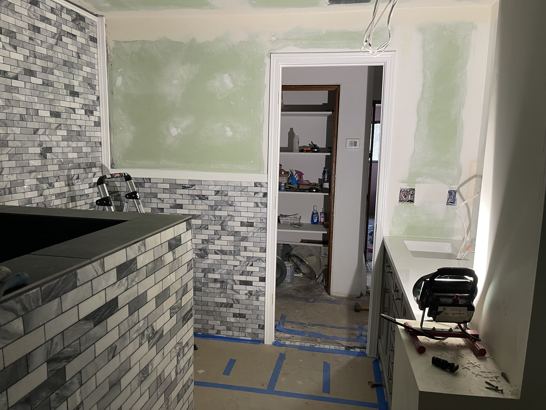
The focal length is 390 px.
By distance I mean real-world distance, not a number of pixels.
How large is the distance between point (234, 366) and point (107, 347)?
80.6 inches

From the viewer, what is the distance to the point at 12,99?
219 cm

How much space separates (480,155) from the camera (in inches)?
103

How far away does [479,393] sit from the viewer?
3.48 feet

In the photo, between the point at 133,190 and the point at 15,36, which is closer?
the point at 15,36

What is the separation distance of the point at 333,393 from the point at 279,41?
7.85 ft

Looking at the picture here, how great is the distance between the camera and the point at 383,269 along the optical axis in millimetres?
2852

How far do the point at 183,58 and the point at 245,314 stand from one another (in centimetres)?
200

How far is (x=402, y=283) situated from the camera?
1885mm

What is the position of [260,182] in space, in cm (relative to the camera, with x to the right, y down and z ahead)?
(-9, -17, 294)

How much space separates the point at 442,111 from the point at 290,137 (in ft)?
7.51

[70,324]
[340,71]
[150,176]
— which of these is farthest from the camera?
[340,71]

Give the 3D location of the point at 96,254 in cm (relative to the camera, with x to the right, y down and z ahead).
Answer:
(-39, 11, 87)

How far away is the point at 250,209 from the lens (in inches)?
117

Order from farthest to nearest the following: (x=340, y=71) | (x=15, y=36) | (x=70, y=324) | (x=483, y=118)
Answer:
(x=340, y=71)
(x=483, y=118)
(x=15, y=36)
(x=70, y=324)

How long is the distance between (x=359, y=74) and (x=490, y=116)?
2666 millimetres

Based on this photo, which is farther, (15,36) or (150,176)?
(150,176)

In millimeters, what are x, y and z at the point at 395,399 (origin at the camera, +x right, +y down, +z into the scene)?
(469, 743, 1505)

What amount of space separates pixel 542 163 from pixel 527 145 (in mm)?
110

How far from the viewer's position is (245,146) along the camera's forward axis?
2.93 metres

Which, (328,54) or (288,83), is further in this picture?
(288,83)

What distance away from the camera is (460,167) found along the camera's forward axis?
106 inches

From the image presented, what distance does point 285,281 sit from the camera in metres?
4.49
